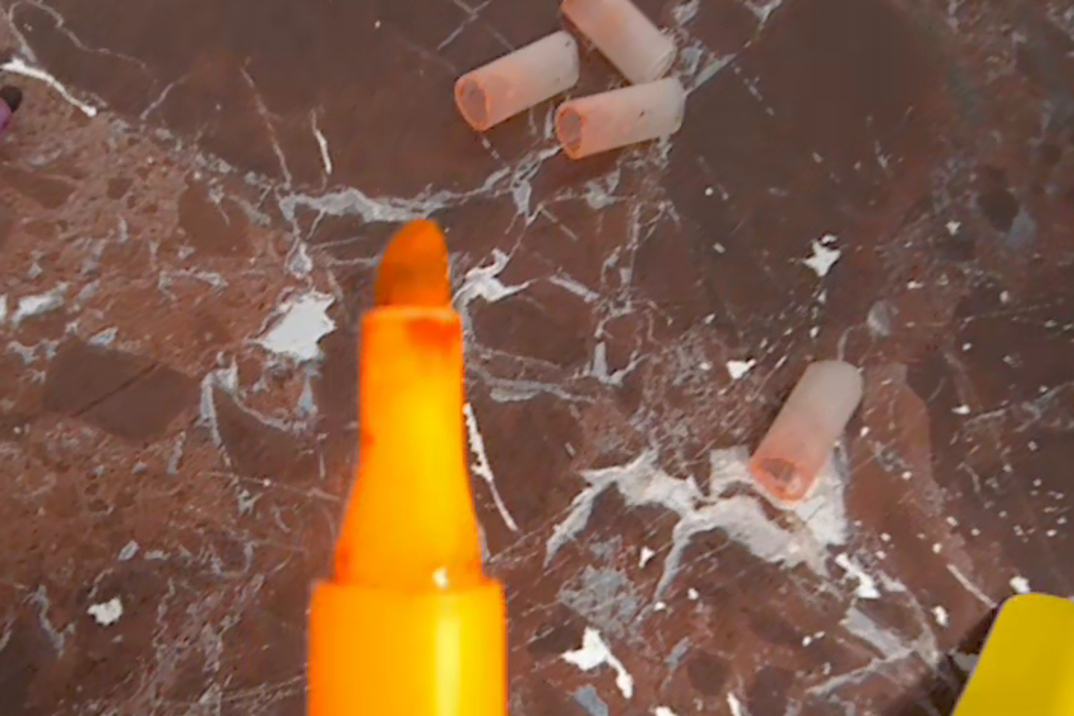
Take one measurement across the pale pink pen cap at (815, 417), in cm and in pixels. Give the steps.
True size ≈ 4.0 cm
Edges: (769, 494), (849, 364)
Size in pixels = √((849 - 769)² + (494 - 364)²) = 153 px
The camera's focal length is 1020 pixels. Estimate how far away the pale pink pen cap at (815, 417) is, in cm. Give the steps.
Distance from the camera = focal length × true size / size in pixels = 1020 × 4.0 / 153 = 26.7 cm
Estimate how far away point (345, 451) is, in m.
0.242
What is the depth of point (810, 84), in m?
0.332
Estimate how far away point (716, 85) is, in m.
0.322
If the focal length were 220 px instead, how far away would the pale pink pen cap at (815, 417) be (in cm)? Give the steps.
Distance from the camera = focal length × true size / size in pixels = 220 × 4.0 / 153 = 5.8 cm
